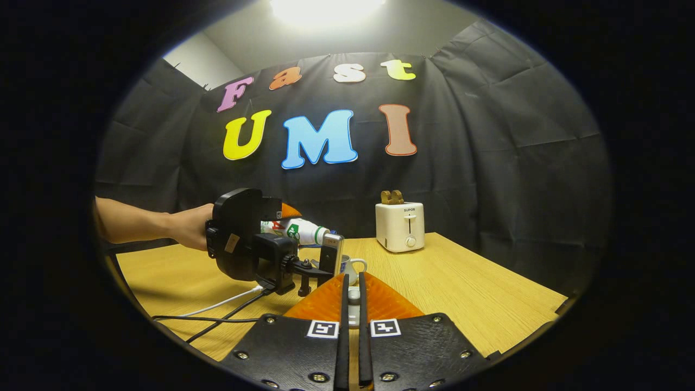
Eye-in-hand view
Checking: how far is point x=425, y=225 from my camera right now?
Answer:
27.6 inches
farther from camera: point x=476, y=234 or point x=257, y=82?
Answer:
Point x=257, y=82
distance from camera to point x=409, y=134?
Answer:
28.2 inches
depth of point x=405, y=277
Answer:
12.3 inches
